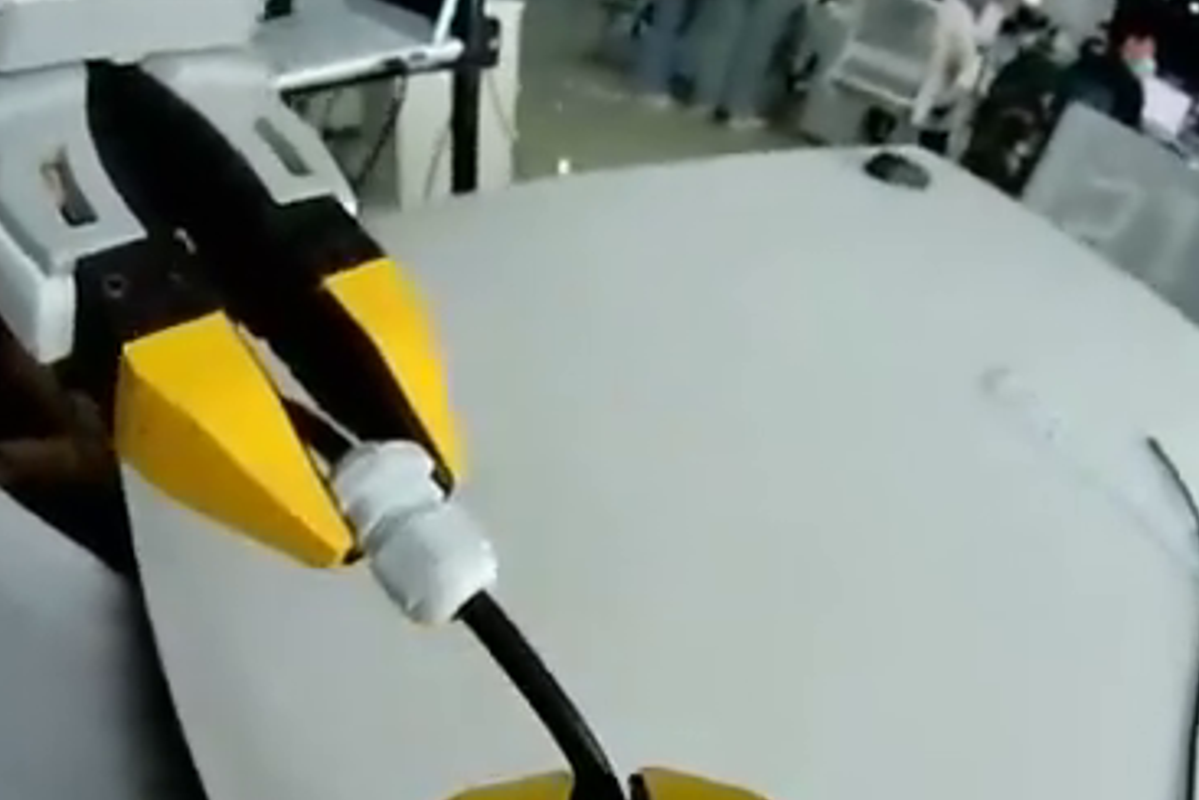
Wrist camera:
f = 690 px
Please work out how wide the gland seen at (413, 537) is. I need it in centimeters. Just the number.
2
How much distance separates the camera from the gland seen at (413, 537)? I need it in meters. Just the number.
0.11
